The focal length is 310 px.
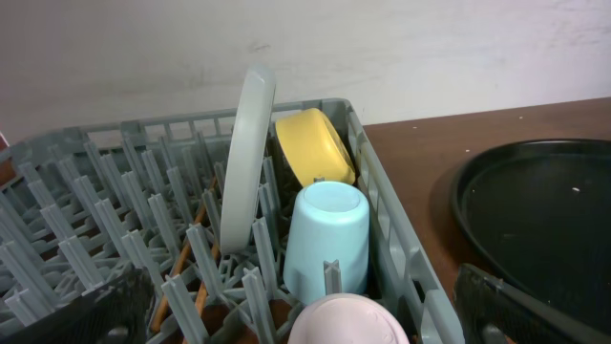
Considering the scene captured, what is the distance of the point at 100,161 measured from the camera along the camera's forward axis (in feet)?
1.41

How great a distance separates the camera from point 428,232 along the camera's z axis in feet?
1.12

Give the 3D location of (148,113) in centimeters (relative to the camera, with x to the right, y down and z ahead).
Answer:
(-30.1, -11.3, 58.8)

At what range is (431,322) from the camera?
16.5 cm

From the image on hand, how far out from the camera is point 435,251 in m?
0.32

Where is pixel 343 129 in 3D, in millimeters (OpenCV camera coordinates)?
(56, -66, 476)

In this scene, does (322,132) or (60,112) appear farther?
(60,112)

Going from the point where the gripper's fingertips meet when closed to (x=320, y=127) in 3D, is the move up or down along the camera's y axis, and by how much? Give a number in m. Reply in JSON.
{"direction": "up", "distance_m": 0.079}

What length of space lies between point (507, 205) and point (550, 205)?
47 mm

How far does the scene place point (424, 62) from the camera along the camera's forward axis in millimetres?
571

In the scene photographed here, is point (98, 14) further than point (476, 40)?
No

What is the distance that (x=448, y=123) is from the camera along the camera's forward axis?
587 mm

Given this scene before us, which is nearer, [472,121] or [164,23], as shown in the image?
[164,23]

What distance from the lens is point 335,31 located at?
0.54 metres

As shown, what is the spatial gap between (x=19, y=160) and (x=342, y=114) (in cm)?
45.9

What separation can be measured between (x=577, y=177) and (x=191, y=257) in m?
0.48

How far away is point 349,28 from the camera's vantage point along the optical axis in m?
0.54

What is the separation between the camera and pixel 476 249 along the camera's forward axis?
11.56 inches

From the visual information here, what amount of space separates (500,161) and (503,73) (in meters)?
0.25

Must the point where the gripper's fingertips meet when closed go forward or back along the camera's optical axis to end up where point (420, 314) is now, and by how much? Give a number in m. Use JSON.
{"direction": "forward", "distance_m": 0.085}

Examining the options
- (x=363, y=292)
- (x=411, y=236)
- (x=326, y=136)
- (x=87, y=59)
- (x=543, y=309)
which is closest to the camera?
(x=543, y=309)

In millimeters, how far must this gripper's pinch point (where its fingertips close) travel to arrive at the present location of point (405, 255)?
128

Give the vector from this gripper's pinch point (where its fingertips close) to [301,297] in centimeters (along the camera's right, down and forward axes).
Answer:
(-0.3, 7.0, 16.1)

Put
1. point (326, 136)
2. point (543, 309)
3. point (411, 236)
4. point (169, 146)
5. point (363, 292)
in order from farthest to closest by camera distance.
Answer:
point (169, 146), point (326, 136), point (363, 292), point (411, 236), point (543, 309)

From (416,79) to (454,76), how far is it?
7.4 centimetres

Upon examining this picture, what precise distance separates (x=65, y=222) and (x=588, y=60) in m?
0.90

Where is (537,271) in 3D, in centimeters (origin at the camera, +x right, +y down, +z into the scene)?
(21.1, 9.1, 28.1)
